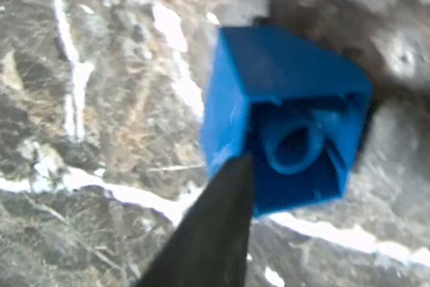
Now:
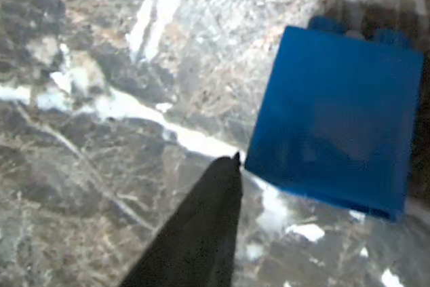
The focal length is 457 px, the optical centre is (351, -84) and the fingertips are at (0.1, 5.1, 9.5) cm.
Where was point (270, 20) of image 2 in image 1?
[136, 88]
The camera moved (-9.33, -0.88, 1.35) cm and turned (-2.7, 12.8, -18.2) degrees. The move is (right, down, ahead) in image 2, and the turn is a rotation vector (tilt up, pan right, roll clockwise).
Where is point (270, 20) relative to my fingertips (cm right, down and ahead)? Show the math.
In image 1: (136, 88)
Lens distortion: small
Without the rotation = (136, 88) rotated by (2.7, -12.8, 18.2) degrees = (-49, -14)
Shift in x = -49 - 270 = -319 px
Pixels from centre = -49 - 351 = -400 px
Depth = (focal length * move right - pixels from centre * move ahead) / shift = (457 * (-9.33) - (-400) * 1.35) / (-319) = (-4263.81 - (-540)) / (-319) = -3723.81 / (-319) = 11.7 cm
Right of the camera ~ -2.1 cm
Down from the camera ~ 2.5 cm
Offset = (right, down, depth) - fingertips = (-2.1, 2.5, 11.7) - (0.1, 5.1, 9.5) = (-2.2, -2.6, 2.2) cm
Between the fingers? no
